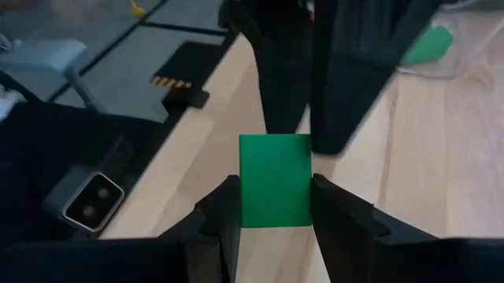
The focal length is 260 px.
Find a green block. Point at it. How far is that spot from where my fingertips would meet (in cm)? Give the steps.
Where the fingertips would meet: at (278, 186), depth ~ 10.9 cm
Green block: at (276, 156), depth ~ 10.4 cm
Forward = object depth - fingertip depth = 10.4 - 10.9 = -0.5 cm
Right of the fingertips ~ -0.1 cm
Down from the fingertips ~ -1.3 cm
Straight-line distance = sqrt(forward**2 + right**2 + down**2) = sqrt((-0.5)**2 + (-0.1)**2 + (-1.3)**2) = 1.4 cm
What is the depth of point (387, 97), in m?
0.29
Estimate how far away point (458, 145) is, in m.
0.24
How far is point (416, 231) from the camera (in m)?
0.06
